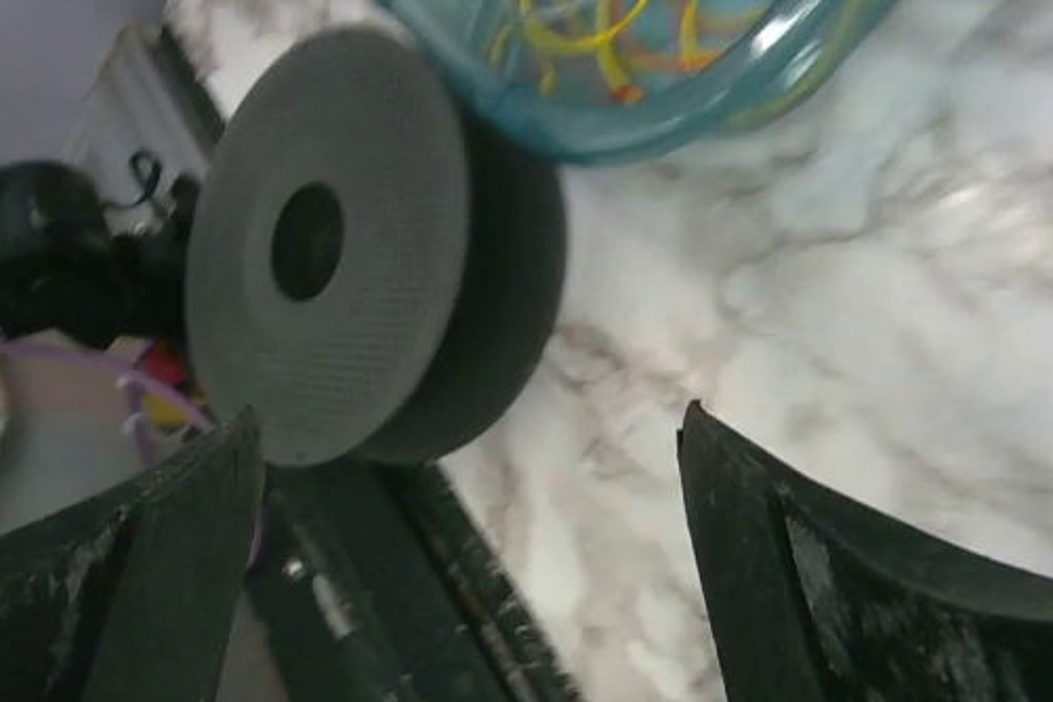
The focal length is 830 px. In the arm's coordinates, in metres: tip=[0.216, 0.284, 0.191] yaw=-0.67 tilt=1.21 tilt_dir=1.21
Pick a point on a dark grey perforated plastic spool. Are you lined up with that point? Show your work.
Dark grey perforated plastic spool: at (375, 276)
Going straight down, the gripper lands at: (808, 467)
Error right in the image ≈ -0.145 m
Error up in the image ≈ 0.080 m
Image right, in the arm's axes = (cos(yaw), sin(yaw)) = (cos(-0.67), sin(-0.67)) = (0.784, -0.621)
Image up, in the arm's axes = (-sin(yaw), cos(yaw)) = (0.621, 0.784)
Move = error right * image right + error up * image up = -0.145 * (0.784, -0.621) + 0.080 * (0.621, 0.784) = (-0.064, 0.153) m
New position = tip + move = (0.216, 0.284) + (-0.064, 0.153) = (0.152, 0.437) m
Distance to move = sqrt((-0.064)^2 + 0.153^2) = 0.166 m
Lined up (within 0.02 m)? 0.166 >= 0.02, so no
